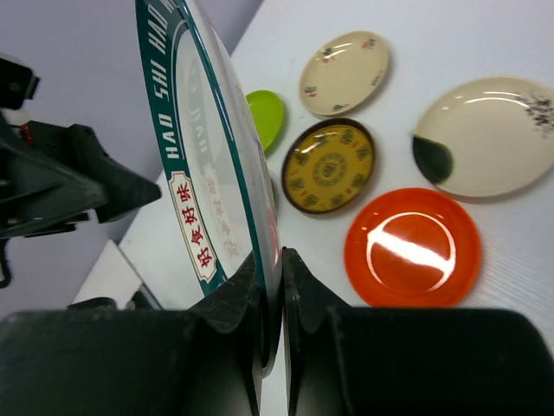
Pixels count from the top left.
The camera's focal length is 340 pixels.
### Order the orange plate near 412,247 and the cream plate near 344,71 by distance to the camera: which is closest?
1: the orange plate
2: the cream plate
1

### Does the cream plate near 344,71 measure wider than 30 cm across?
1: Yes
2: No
2

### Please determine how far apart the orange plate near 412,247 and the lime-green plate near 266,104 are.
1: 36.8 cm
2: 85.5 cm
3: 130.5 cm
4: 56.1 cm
1

